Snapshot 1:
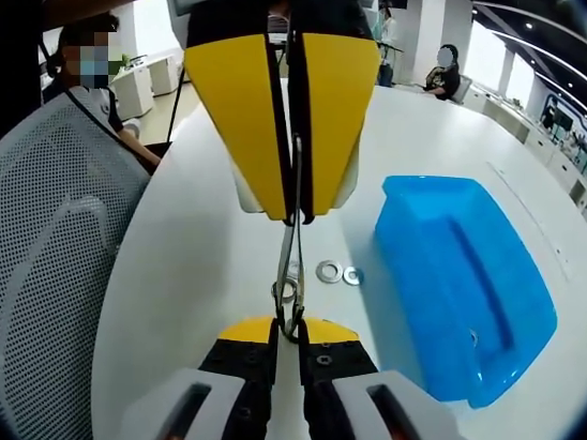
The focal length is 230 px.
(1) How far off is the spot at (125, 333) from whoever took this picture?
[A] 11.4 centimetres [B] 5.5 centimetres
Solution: [A]
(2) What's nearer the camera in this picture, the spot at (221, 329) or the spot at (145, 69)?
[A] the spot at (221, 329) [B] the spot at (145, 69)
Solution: [A]
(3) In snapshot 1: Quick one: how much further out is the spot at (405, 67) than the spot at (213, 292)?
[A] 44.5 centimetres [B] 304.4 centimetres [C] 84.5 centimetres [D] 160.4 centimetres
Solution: [B]
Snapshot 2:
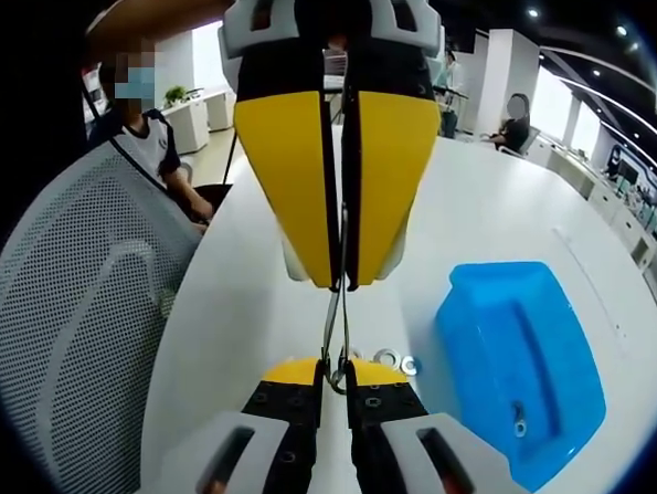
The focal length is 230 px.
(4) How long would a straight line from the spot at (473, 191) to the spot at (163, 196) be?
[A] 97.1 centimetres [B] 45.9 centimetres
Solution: [B]
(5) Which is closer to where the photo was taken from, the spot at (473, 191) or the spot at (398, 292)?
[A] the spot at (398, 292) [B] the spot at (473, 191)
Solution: [A]
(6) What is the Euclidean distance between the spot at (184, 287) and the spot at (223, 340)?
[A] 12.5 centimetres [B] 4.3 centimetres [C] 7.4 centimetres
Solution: [C]
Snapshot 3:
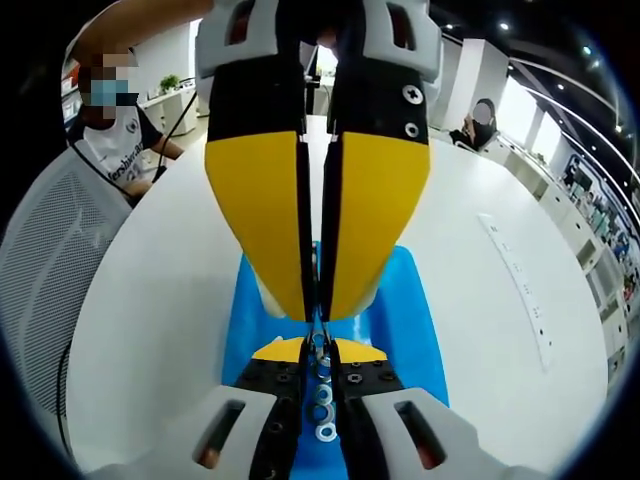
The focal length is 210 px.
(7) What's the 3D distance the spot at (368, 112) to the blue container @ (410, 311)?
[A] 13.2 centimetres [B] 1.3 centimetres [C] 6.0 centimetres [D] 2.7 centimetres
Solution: [A]
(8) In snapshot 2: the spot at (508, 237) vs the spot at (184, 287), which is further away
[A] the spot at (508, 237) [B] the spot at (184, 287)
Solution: [A]
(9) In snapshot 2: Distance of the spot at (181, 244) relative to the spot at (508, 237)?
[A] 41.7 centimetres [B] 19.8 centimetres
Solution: [A]
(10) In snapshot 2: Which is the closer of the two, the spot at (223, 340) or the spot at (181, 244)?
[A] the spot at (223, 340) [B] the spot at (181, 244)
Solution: [A]
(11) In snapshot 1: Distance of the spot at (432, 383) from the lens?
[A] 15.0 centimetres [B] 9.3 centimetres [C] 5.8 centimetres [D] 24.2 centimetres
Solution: [B]
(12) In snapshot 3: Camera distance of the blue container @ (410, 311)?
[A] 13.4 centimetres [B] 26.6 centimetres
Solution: [A]
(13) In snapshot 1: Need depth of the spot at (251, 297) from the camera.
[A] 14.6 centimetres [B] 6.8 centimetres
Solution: [A]
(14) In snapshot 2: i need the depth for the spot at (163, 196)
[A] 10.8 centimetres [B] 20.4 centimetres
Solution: [B]
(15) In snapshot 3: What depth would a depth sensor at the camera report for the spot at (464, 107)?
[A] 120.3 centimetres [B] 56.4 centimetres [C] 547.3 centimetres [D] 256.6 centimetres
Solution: [D]
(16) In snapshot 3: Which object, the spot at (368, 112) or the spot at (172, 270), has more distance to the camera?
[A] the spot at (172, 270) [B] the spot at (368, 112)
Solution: [A]
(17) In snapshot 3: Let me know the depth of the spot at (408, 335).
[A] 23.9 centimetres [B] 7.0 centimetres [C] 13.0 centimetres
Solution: [C]
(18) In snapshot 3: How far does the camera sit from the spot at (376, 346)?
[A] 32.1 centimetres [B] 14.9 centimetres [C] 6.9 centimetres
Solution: [B]
